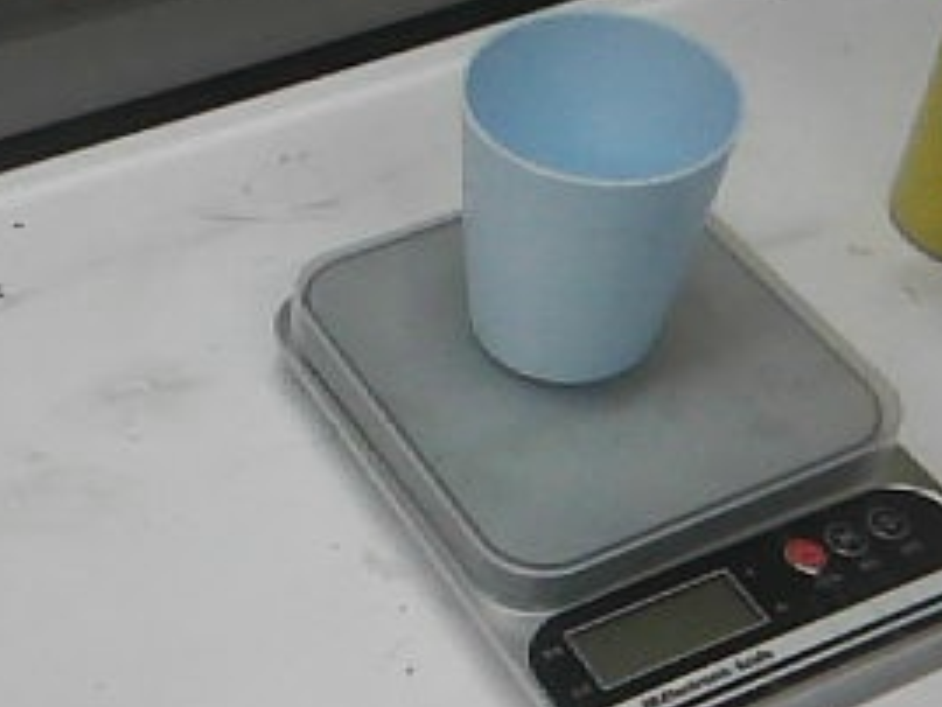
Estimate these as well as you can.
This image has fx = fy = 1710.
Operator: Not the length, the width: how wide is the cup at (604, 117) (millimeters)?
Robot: 65 millimeters
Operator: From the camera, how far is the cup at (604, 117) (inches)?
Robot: 19.3 inches
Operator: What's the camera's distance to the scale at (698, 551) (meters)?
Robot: 0.481 meters
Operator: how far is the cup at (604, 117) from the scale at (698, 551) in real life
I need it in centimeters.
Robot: 12.6 centimeters
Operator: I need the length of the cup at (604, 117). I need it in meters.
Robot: 0.100 meters
